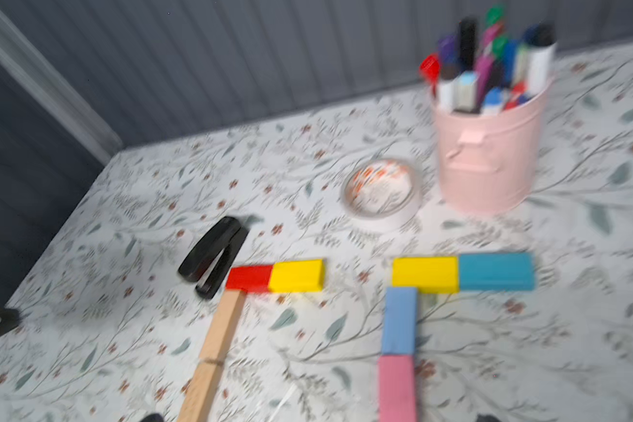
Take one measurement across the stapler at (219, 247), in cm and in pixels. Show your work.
Real size ≈ 9.3 cm
Endpoints: (195, 283), (239, 220)
Size in pixels = √((239 - 195)² + (283 - 220)²) = 77 px
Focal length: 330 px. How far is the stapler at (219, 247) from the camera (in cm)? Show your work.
Distance from the camera = focal length × real size / size in pixels = 330 × 9.3 / 77 = 39.9 cm
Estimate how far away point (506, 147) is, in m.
0.275
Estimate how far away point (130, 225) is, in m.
0.563
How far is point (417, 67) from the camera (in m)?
0.501
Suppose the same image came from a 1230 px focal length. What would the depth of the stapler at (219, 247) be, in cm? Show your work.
Distance from the camera = focal length × real size / size in pixels = 1230 × 9.3 / 77 = 148.6 cm
